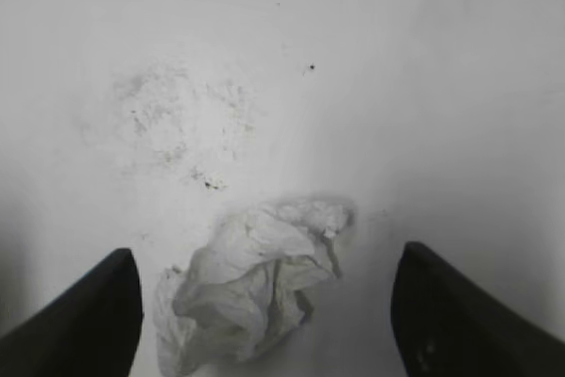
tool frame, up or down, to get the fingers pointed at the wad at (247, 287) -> down
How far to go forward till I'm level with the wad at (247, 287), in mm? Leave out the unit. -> 35
